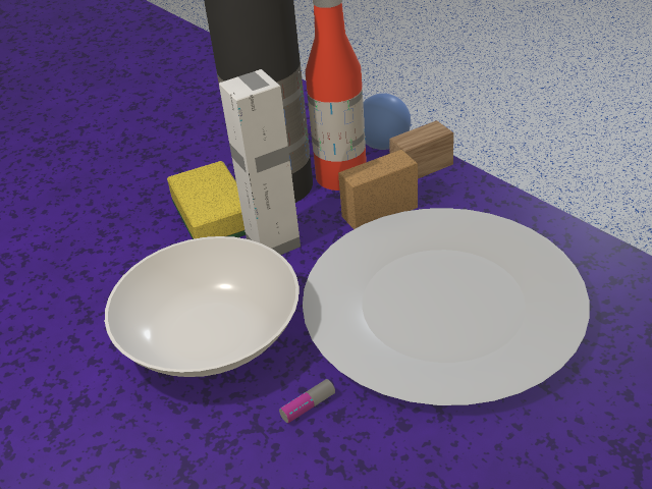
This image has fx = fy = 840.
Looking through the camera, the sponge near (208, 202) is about 902 millimetres away.
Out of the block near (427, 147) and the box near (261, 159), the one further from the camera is the block.
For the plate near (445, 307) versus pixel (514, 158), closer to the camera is the plate near (445, 307).
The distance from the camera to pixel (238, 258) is 832 millimetres.
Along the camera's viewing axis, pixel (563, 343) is 735 millimetres out.
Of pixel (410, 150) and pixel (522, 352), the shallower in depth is pixel (522, 352).
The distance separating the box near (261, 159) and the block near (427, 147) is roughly 229 millimetres.
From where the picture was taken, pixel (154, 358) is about 760 millimetres away.
